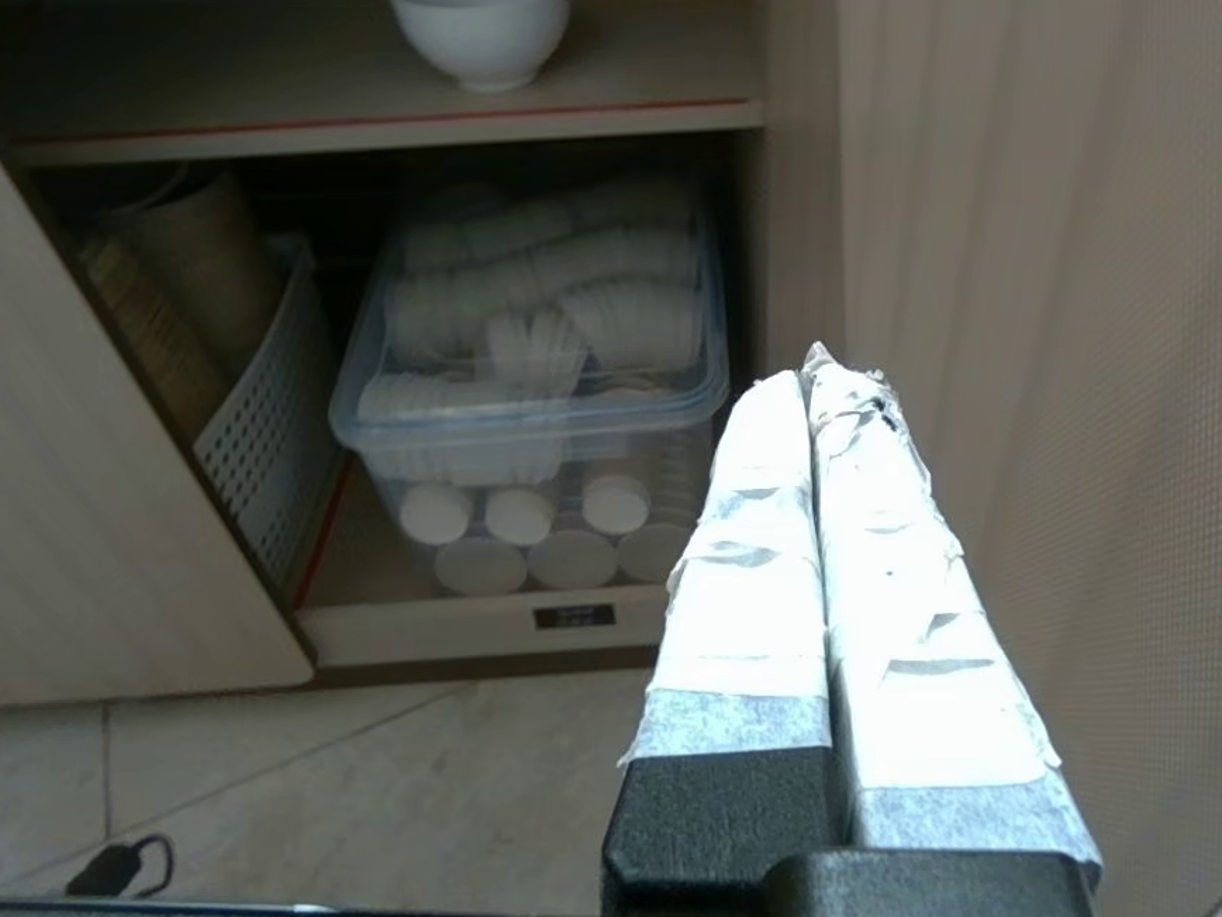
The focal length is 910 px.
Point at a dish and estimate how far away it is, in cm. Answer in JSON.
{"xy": [482, 13], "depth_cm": 54.2}
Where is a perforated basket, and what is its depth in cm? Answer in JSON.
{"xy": [266, 426], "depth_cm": 78.5}
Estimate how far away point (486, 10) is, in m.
0.541
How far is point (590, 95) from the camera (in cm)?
59.1
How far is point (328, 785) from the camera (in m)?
0.781
